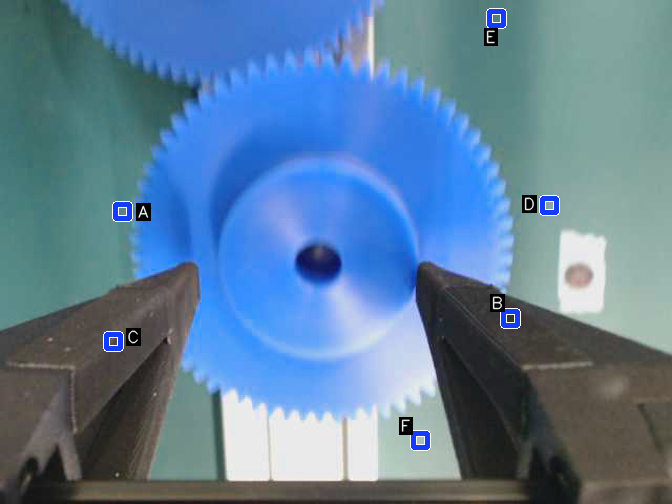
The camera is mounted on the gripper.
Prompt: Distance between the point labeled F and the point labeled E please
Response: 0.162 m

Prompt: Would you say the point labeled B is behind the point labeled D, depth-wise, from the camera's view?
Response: no

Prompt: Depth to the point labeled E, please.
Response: 0.242 m

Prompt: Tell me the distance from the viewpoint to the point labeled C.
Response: 0.112 m

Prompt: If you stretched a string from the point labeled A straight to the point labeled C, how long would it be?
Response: 0.155 m

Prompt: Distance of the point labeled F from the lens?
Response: 0.262 m

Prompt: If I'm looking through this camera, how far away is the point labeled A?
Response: 0.258 m

